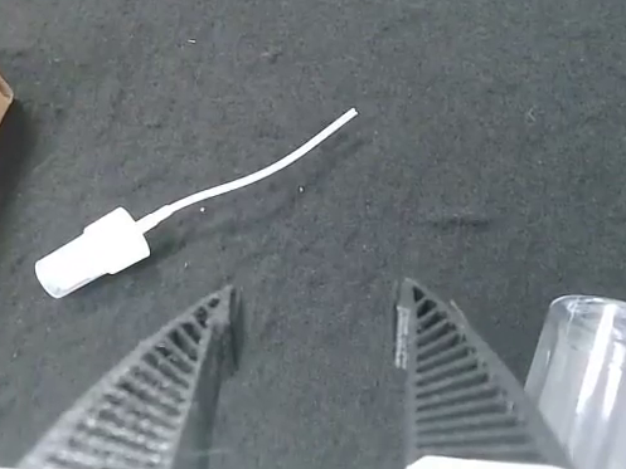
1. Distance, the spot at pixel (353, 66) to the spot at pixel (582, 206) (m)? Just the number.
0.123
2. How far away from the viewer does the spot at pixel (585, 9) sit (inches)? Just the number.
11.3
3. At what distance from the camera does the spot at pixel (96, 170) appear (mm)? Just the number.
273
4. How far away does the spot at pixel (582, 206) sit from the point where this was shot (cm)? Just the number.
25.1
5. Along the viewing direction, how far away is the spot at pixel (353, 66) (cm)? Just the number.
28.4
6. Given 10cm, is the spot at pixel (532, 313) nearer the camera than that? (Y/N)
N.
